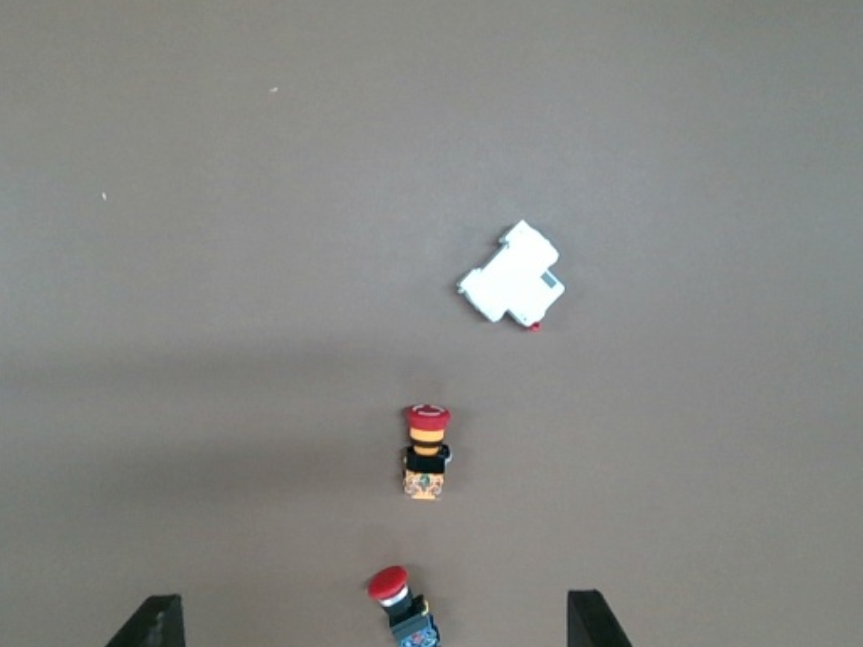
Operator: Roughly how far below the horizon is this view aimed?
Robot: 85°
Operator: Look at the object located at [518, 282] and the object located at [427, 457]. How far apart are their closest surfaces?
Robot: 8.5 centimetres
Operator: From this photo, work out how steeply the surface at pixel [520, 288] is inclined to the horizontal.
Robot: 2°
